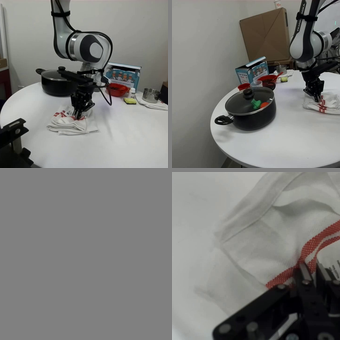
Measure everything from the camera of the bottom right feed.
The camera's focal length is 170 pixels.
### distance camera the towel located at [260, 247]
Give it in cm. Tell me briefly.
The towel located at [260, 247] has a depth from the camera of 17.6 cm.

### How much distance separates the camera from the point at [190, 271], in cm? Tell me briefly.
The camera is separated from the point at [190, 271] by 19.0 cm.

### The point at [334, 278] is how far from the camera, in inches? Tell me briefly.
Seen from the camera, the point at [334, 278] lies at a depth of 5.4 in.

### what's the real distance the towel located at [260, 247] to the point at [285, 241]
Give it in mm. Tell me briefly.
Straight-line distance, the towel located at [260, 247] to the point at [285, 241]: 27 mm.

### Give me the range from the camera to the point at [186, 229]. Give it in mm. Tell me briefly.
The depth of the point at [186, 229] is 189 mm.

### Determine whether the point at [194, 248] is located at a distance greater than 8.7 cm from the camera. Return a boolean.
True

